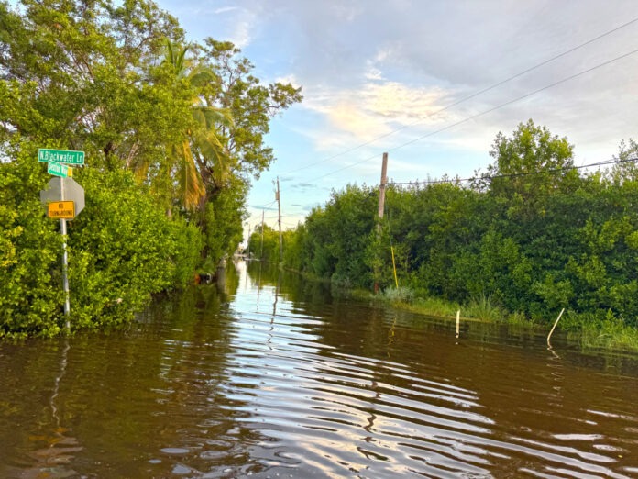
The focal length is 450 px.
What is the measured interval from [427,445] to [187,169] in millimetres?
20128

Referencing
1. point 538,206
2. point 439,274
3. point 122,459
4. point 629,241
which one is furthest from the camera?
point 439,274

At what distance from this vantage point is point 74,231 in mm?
9016

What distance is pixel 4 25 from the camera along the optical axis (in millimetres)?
13273

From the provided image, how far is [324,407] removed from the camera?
559 cm

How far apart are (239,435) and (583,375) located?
699 cm

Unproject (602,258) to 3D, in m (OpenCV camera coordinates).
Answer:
(8.96, 0.59, 14.38)

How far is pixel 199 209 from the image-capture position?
99.2 ft

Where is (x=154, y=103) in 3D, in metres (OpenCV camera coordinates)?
(-4.83, -4.00, 13.37)

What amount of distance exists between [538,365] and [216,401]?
6.68m

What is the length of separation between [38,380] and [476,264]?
51.1 ft

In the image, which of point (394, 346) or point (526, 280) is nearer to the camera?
point (394, 346)

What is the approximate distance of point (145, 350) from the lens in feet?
26.5

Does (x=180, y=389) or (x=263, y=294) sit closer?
(x=180, y=389)

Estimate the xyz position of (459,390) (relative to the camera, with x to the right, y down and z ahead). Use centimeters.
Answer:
(212, 227, 685)

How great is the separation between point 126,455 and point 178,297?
1489 centimetres

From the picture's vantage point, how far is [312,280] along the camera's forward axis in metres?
38.6

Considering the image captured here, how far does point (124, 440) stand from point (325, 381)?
11.0ft

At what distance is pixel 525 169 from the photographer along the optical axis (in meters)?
17.7

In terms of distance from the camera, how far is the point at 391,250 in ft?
75.4

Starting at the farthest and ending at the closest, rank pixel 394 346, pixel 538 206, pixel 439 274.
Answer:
1. pixel 439 274
2. pixel 538 206
3. pixel 394 346

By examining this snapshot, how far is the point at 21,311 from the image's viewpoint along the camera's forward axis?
8180 mm

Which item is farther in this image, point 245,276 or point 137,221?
point 245,276
